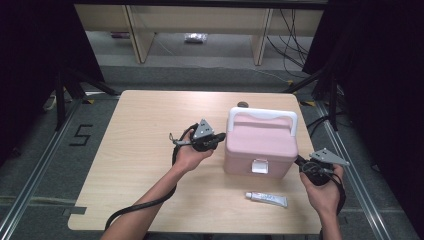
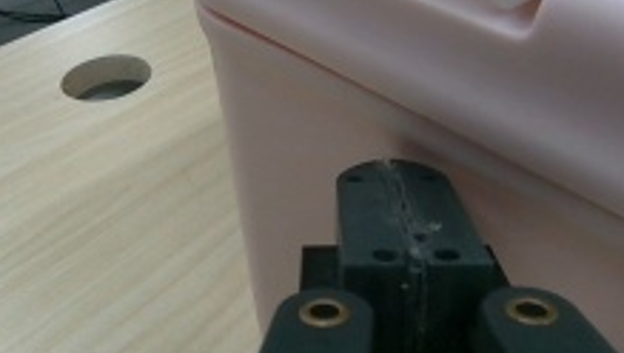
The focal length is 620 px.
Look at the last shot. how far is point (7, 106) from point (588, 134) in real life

12.5 inches

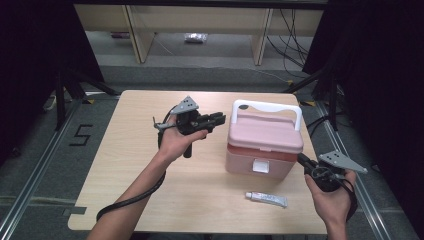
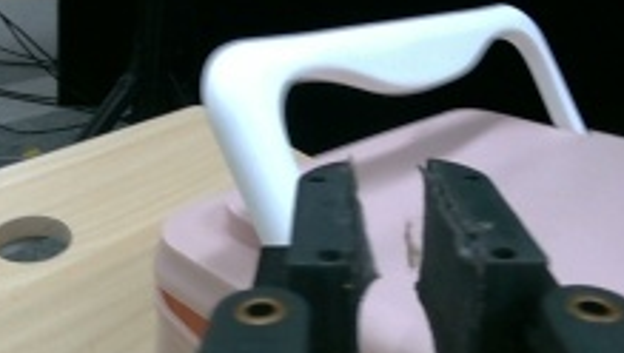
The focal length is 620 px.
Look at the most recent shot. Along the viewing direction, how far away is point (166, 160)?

20.8 inches

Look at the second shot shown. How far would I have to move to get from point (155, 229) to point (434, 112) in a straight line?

7.4 inches

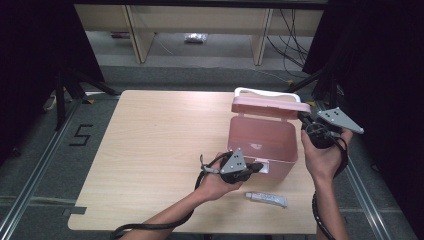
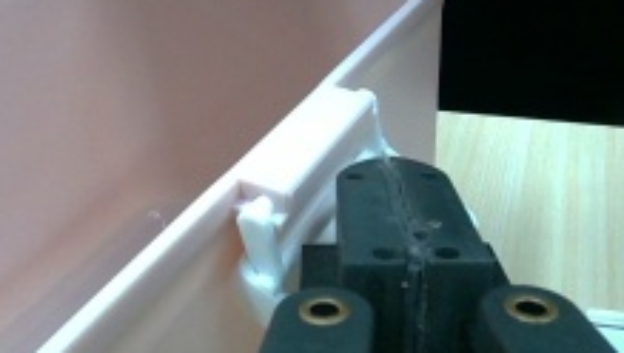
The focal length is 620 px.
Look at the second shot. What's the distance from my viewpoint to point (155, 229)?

10.2 inches

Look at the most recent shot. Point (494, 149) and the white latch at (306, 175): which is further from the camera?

Point (494, 149)

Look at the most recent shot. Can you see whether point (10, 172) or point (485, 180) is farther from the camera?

Point (485, 180)

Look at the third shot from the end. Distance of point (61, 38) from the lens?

54.7 inches

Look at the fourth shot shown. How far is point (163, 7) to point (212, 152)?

35.1 inches

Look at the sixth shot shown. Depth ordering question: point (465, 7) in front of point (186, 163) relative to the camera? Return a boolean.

False

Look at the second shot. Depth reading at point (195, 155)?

11.7 inches

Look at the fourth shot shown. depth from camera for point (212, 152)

21.8 inches

